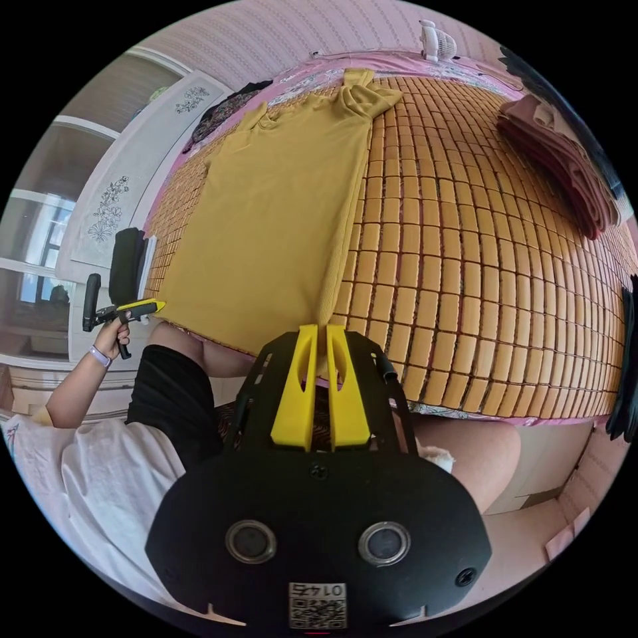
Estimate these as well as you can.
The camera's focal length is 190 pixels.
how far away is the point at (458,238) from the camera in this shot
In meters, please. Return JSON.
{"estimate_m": 0.169}
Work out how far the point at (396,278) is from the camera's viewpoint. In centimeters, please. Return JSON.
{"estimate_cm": 19.9}
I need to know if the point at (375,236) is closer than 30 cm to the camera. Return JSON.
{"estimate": true}
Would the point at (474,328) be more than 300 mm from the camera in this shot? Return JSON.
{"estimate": false}
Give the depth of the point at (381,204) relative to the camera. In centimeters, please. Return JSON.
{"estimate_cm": 20.9}
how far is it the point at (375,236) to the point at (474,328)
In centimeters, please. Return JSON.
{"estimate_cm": 15.8}
